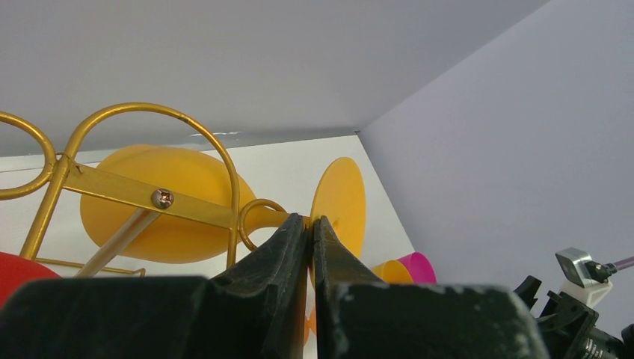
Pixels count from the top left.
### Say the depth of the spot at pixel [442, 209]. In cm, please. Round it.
Close to 89 centimeters.

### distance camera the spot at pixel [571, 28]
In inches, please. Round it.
26 inches.

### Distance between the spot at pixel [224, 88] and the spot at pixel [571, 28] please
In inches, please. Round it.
roughly 28 inches

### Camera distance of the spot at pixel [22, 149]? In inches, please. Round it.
The spot at pixel [22, 149] sits about 16 inches away.

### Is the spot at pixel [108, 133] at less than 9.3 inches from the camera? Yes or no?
no

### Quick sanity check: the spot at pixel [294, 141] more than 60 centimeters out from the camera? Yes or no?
yes

